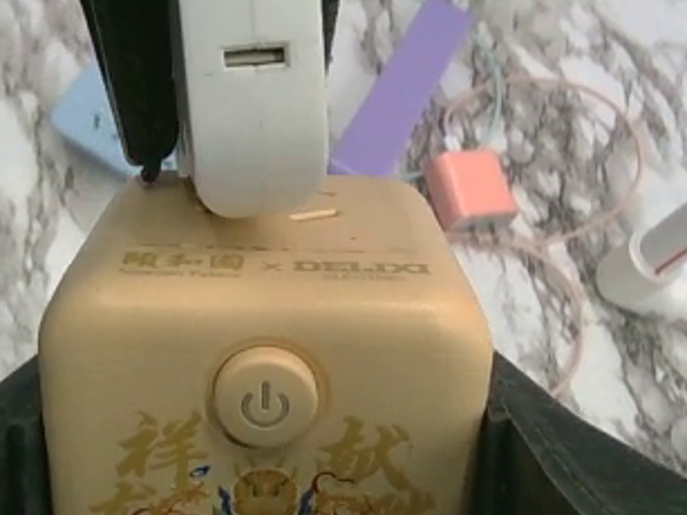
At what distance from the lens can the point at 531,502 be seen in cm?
9.4

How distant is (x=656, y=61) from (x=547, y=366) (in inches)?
10.40

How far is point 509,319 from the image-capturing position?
1.636ft

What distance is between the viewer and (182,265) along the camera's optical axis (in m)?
0.11

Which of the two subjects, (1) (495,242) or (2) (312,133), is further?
(1) (495,242)

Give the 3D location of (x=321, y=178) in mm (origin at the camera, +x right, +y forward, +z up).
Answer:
(-3, 111, 10)

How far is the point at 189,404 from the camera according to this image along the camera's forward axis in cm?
10.5

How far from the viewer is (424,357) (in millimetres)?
106

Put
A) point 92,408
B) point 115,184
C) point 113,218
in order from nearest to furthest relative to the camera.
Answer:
point 92,408
point 113,218
point 115,184

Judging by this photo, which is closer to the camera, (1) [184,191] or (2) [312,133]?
(2) [312,133]

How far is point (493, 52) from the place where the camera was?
1.927 feet

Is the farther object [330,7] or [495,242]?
[495,242]

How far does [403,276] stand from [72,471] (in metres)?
0.05

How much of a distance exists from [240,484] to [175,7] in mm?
59

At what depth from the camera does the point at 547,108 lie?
578 mm

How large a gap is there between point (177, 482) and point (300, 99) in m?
0.05

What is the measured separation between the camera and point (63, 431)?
0.11 meters

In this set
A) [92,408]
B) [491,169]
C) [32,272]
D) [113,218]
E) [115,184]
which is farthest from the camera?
[491,169]

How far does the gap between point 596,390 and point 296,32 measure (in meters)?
0.43

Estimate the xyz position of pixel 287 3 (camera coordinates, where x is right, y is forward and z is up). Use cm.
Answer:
(-0.7, 10.4, 3.0)

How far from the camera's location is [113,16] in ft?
0.38

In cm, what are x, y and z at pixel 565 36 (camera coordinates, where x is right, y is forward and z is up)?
(15.3, 61.4, 15.3)

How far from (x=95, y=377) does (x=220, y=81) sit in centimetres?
3.8
